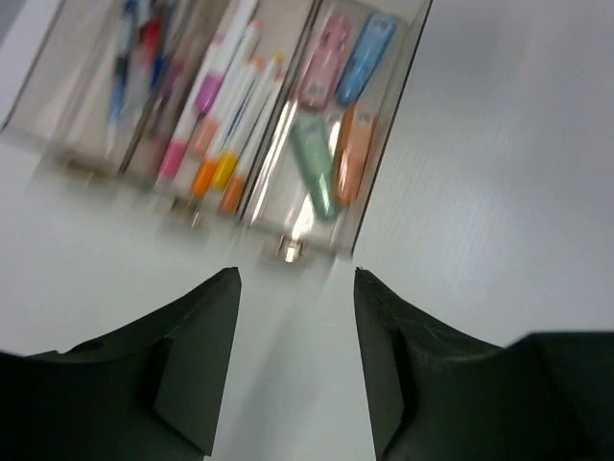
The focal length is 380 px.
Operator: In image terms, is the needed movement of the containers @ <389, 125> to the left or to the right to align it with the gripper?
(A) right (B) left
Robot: (B)
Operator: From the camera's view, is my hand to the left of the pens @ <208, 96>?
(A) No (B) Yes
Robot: (A)
